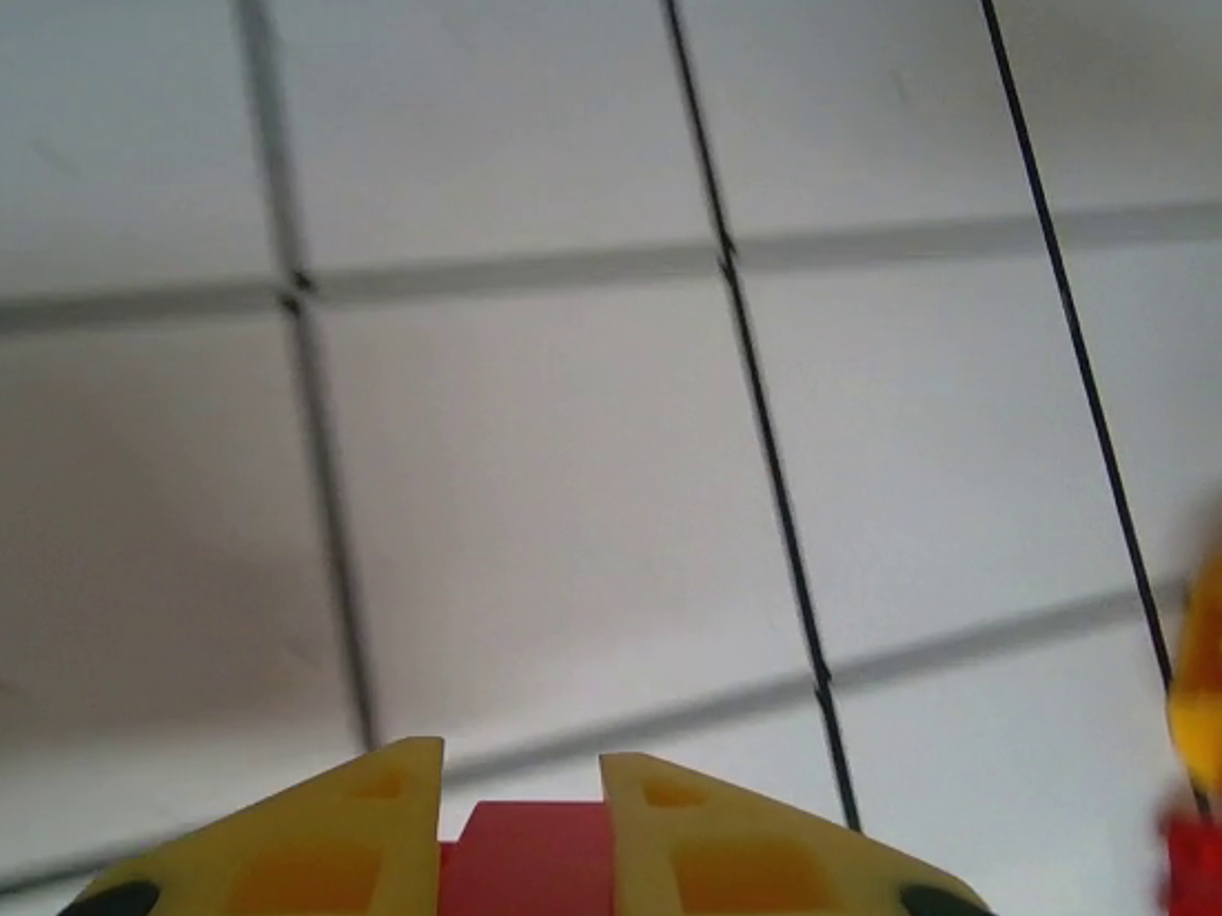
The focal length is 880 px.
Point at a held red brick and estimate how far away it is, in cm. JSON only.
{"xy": [517, 912], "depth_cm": 6.2}
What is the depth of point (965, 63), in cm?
23.6
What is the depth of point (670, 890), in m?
0.065
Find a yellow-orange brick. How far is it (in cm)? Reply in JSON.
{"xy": [1205, 670], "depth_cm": 21.7}
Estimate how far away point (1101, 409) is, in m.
0.230
